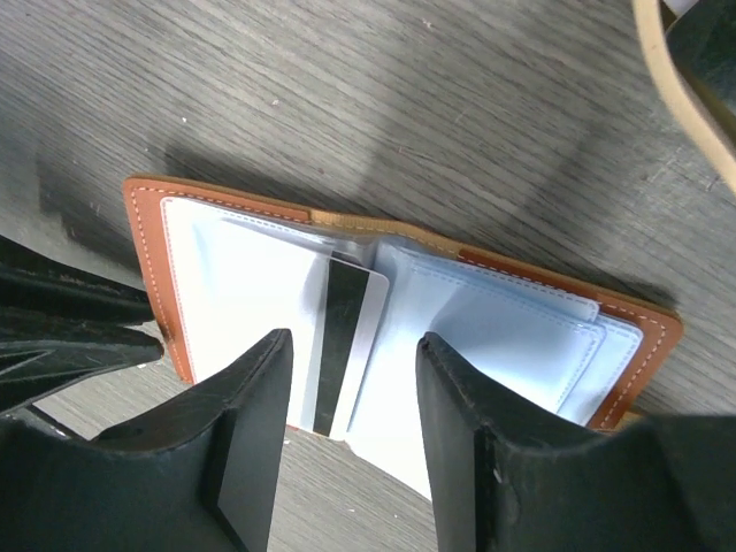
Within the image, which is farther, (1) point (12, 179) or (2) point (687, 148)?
(1) point (12, 179)

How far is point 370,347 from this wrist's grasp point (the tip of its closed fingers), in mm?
8

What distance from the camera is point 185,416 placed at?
8.2cm

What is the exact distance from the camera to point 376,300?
0.142 m

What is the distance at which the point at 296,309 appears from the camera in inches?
6.12

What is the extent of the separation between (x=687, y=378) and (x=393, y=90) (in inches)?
4.34

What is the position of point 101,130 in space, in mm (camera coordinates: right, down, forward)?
(-87, -48, 162)

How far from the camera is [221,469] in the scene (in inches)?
2.86

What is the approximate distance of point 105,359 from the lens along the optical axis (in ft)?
0.578

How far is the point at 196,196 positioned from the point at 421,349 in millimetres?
78

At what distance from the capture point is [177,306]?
0.566 feet

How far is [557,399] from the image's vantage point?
13.9cm

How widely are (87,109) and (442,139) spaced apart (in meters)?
0.116

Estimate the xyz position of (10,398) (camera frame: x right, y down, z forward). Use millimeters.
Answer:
(-130, 45, 177)

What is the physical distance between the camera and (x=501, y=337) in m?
0.134

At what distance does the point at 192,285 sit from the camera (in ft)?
0.535

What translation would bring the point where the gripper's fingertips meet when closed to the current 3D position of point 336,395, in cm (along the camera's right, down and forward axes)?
(-0.6, 2.1, 2.3)

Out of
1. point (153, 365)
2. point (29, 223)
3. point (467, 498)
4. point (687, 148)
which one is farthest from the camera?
point (153, 365)

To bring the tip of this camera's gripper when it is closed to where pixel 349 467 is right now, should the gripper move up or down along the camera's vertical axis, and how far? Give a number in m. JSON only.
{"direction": "down", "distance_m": 0.065}

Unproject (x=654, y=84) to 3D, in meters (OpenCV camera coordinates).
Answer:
(0.058, -0.039, 0.101)

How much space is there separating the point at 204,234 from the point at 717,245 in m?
0.134

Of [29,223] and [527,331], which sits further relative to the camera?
[29,223]

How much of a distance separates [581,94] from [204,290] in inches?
4.81

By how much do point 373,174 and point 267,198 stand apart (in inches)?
1.24

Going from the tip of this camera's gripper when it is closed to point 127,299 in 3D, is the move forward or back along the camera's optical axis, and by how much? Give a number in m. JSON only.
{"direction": "forward", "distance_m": 0.032}

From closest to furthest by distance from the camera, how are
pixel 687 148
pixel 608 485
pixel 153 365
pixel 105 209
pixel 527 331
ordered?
1. pixel 608 485
2. pixel 687 148
3. pixel 527 331
4. pixel 105 209
5. pixel 153 365
